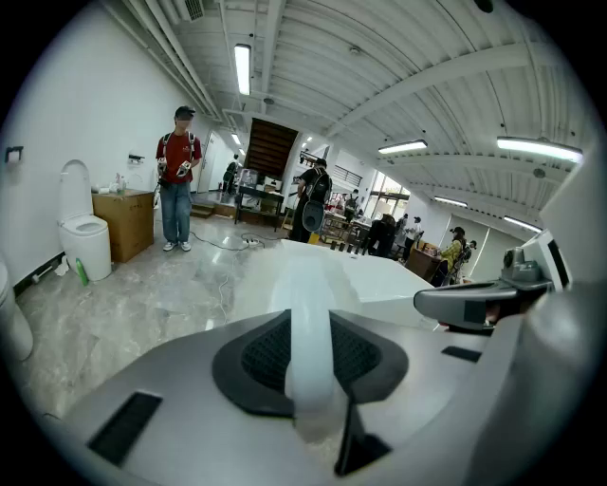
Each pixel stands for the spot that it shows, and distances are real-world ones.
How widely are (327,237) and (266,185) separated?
2289 mm

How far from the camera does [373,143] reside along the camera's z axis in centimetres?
296.8

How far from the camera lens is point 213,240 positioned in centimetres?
195.9

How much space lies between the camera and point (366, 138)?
2.833 meters

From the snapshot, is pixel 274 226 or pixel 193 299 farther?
pixel 274 226

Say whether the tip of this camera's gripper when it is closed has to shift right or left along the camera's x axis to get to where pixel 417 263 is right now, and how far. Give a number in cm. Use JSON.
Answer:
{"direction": "right", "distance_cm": 222.2}

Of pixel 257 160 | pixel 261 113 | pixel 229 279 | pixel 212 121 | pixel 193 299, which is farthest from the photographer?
pixel 257 160

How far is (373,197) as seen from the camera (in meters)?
5.264

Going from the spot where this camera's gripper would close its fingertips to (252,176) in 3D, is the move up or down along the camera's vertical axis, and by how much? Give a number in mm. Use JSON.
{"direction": "up", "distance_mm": 2026}

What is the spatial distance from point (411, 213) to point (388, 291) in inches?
243.42

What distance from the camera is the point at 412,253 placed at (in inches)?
99.01

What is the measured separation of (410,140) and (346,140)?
5.472 feet

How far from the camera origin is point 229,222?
2.971 meters

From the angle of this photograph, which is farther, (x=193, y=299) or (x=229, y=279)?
(x=229, y=279)

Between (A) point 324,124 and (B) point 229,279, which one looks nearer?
(B) point 229,279

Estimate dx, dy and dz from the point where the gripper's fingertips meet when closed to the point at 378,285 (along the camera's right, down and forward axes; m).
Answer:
(0.522, 0.260, 0.819)

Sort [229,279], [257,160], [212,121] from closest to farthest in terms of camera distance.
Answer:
[229,279], [212,121], [257,160]

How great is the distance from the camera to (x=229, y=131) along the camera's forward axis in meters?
3.743

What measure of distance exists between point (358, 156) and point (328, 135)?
43.16 inches

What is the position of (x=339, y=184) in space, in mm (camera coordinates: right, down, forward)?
(1330, -2183, 5209)

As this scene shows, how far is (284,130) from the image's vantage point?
11.147 ft

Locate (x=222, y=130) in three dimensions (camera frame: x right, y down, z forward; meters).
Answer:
(-2.893, -3.915, 3.888)

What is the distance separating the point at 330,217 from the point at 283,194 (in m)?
1.590

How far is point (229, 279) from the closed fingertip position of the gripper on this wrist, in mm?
1448

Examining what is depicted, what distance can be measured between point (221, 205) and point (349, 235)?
3.581 metres

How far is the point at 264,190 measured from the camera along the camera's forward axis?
3833 millimetres

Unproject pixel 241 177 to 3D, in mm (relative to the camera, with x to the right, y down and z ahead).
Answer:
(-1905, -1917, 3917)
